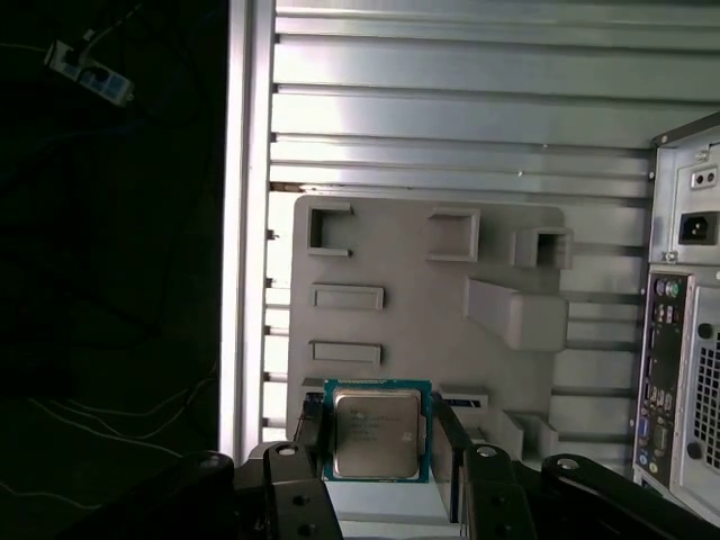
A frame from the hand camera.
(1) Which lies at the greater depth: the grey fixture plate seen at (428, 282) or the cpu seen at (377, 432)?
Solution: The grey fixture plate
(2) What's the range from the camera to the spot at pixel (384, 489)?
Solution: 38.1 centimetres
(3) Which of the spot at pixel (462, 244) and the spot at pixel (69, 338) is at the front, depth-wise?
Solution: The spot at pixel (462, 244)
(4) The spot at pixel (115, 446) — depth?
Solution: 127.0 centimetres
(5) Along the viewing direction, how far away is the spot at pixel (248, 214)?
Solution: 37.3 centimetres
